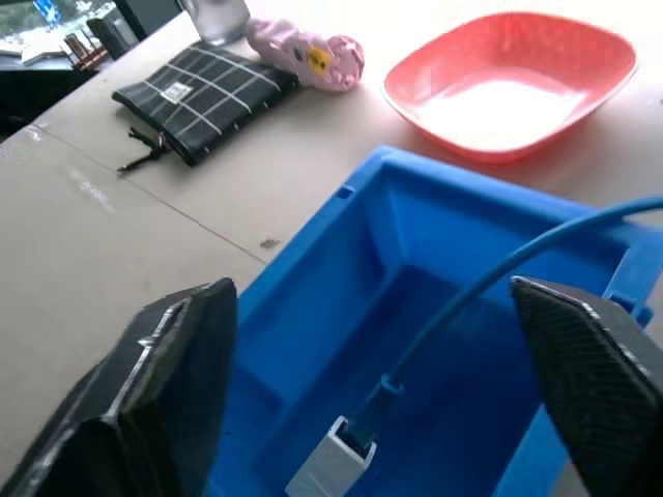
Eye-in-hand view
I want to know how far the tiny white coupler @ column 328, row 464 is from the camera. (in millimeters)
156
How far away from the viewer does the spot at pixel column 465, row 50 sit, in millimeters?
359
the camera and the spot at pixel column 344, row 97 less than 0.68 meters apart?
yes
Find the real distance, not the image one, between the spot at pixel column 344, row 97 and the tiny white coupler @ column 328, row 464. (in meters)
0.343
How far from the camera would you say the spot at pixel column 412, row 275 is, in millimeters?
246
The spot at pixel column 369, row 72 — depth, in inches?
16.5
